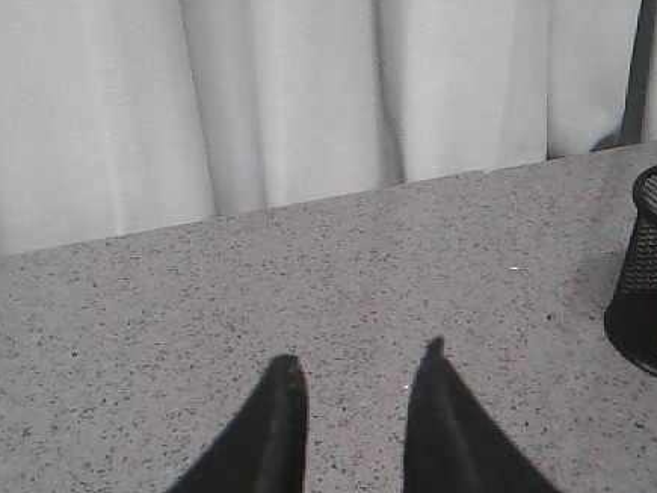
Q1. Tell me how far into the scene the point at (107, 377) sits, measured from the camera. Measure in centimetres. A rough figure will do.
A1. 43 centimetres, roughly.

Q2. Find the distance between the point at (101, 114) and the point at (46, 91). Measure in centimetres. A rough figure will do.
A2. The distance is about 5 centimetres.

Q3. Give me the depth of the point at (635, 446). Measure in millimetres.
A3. That's 382 millimetres.

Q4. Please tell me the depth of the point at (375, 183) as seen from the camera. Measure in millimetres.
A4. 597 millimetres.

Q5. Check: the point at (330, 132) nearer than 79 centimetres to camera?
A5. Yes.

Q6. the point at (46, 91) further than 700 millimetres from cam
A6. No.

